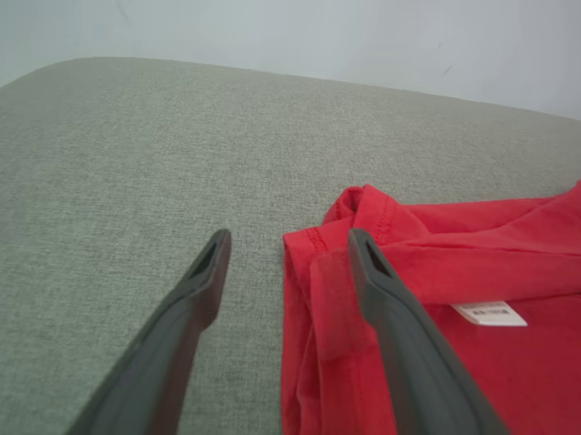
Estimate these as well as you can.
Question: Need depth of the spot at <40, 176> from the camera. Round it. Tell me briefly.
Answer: Roughly 7 inches from the viewpoint.

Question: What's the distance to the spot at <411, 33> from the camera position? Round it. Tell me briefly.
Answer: About 19 inches.

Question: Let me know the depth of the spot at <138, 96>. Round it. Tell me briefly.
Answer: It's about 10 inches away.

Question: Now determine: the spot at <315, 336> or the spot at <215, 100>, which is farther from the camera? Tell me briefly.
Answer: Looks like the spot at <215, 100>.

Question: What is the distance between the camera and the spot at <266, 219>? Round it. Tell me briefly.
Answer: Roughly 6 inches from the viewpoint.

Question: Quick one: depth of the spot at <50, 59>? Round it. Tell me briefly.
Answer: About 19 inches from the camera.

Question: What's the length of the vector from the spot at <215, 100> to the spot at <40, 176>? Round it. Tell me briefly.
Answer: Straight line: 6 inches.

